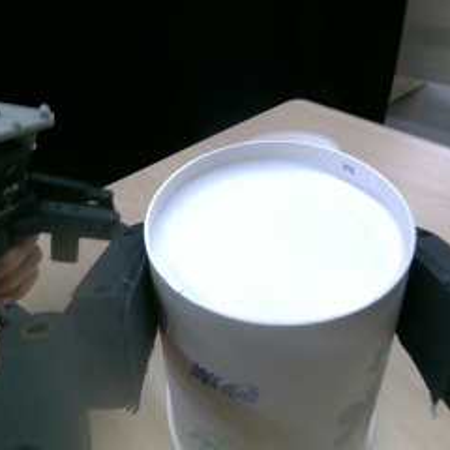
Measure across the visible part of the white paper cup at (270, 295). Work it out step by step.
True span ≈ 4.6 cm
Edges: (158, 295), (402, 295)
Span in pixels = 402 - 158 = 244 px
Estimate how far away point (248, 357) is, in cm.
7.1
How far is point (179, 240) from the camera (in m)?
0.084
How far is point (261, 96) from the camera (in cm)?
112.9
